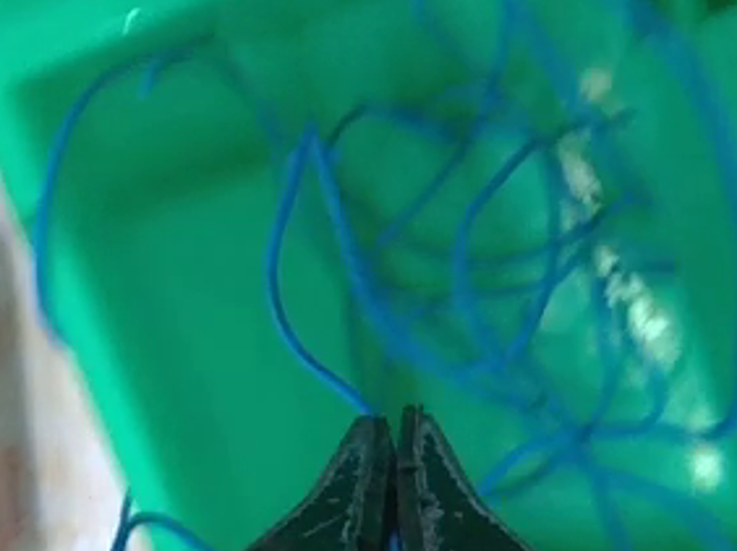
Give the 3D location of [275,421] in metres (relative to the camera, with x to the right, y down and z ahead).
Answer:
(-0.020, 0.031, 0.220)

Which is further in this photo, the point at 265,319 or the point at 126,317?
the point at 265,319

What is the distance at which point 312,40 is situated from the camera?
0.784ft

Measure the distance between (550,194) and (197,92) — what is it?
0.257ft

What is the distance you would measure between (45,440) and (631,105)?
231 millimetres

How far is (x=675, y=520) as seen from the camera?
0.764ft

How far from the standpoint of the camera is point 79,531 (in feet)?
1.037

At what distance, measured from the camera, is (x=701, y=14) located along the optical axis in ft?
0.423

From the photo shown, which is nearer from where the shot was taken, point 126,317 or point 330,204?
point 126,317

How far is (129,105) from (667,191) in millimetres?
106

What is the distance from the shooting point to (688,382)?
0.727 ft

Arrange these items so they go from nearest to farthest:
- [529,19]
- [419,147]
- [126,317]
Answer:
[126,317] → [529,19] → [419,147]

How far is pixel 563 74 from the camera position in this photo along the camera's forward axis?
0.704 feet

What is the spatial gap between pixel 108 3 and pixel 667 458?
0.152 metres

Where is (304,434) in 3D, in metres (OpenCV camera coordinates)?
(-0.014, 0.035, 0.227)

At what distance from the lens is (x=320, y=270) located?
0.245 m

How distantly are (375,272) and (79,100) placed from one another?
87 millimetres

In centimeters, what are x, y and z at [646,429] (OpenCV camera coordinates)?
(6.3, 3.5, 22.8)

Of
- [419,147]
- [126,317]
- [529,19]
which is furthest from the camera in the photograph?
[419,147]

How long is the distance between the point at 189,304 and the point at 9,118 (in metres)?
0.050

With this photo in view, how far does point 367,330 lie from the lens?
0.251m

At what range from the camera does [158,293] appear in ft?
0.657
